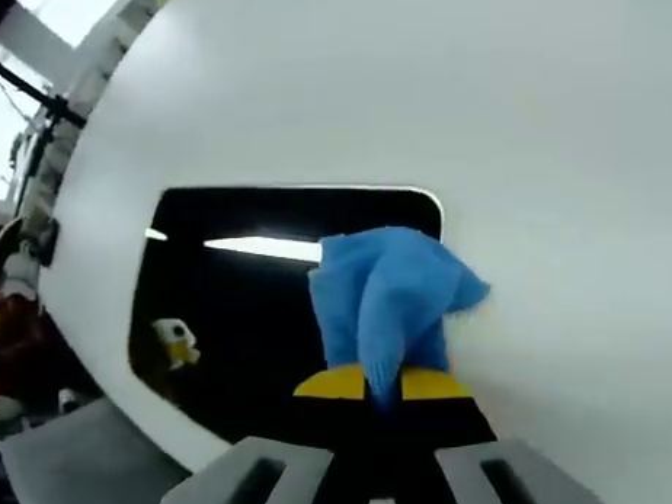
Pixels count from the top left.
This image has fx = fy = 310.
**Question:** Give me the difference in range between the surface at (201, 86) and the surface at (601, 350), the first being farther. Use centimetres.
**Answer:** approx. 16.8 cm

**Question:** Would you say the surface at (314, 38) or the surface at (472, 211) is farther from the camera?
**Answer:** the surface at (314, 38)

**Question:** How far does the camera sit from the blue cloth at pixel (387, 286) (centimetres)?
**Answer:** approx. 10.4 cm

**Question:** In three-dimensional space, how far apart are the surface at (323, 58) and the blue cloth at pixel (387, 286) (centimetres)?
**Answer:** approx. 18.4 cm

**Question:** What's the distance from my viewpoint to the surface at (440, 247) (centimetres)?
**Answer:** approx. 11.5 cm

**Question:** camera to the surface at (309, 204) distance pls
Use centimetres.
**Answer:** approx. 16.6 cm

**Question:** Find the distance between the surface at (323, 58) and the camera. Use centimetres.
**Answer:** approx. 19.7 cm

